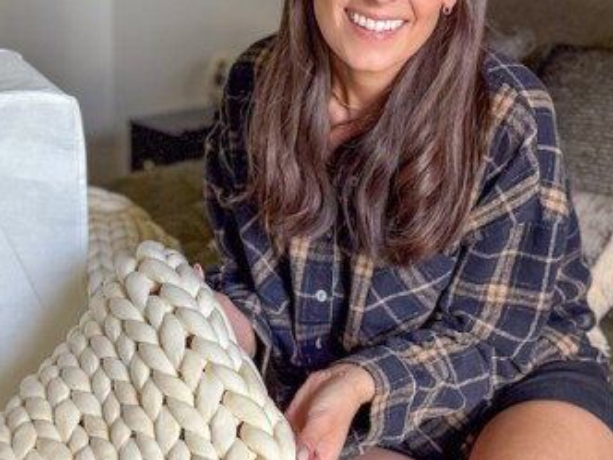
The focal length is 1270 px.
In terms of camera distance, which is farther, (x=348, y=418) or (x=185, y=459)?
(x=348, y=418)

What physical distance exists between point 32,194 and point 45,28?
99.2 inches

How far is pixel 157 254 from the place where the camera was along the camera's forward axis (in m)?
1.14

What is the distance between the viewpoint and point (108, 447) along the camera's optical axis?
1018 millimetres

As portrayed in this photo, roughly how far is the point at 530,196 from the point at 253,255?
0.31 metres

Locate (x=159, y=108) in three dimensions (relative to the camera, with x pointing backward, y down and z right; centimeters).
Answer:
(-363, -34, -41)

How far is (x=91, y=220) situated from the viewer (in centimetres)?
152

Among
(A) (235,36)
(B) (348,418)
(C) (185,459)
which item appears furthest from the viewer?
(A) (235,36)

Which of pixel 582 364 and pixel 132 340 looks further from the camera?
pixel 582 364

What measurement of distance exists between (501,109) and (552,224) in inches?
5.3

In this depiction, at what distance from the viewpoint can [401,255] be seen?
1323mm

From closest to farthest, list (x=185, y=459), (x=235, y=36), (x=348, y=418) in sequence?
(x=185, y=459), (x=348, y=418), (x=235, y=36)

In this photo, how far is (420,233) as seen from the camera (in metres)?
1.30

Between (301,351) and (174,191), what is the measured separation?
81 cm

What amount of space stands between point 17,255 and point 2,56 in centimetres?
23

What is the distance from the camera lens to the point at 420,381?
4.18ft

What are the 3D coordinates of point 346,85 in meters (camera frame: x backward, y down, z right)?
(-1.38, -0.16, 0.04)

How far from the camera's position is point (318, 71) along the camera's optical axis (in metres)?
1.36

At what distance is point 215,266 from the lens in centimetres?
151

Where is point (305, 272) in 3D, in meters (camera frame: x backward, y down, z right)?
(-1.38, 0.05, 0.00)

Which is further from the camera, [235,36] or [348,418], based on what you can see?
[235,36]

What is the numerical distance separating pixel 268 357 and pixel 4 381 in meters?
0.29

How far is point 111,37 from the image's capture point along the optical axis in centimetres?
379
